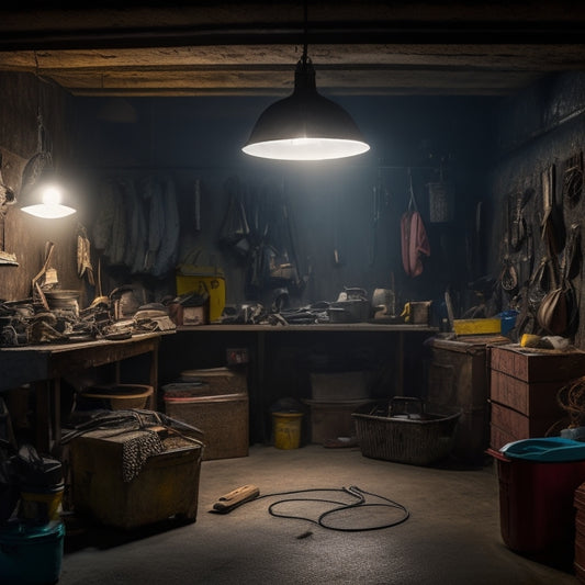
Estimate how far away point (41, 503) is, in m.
3.797
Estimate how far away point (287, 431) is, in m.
7.043
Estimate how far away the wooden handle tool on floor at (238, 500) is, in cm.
504.7
